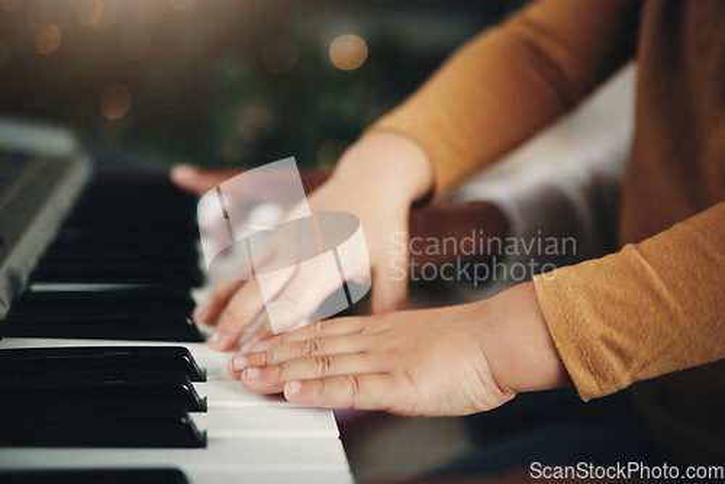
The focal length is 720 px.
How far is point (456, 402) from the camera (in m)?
0.246
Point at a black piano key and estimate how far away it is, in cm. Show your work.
Position in the image: (105, 302)
Opposite edges: (13, 307), (193, 300)
Size in the image = sqrt((193 - 13)**2 + (307 - 300)**2) = 180 px
True size ~ 7.2 cm
Depth = focal length * true size / size in the image = 720 * 7.2 / 180 = 28.8 cm
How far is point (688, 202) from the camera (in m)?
0.310
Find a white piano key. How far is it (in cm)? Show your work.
Position in the image: (267, 422)
Opposite edges: (193, 419), (335, 425)
Size in the image = sqrt((335 - 193)**2 + (425 - 419)**2) = 142 px
True size ~ 4.8 cm
Depth = focal length * true size / size in the image = 720 * 4.8 / 142 = 24.3 cm
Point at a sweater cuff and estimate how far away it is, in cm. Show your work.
Position in the image: (574, 335)
Opposite edges: (545, 273), (601, 396)
Size in the image = sqrt((601 - 545)**2 + (396 - 273)**2) = 135 px
True size ~ 4.4 cm
Depth = focal length * true size / size in the image = 720 * 4.4 / 135 = 23.5 cm
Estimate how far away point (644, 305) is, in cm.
23.1
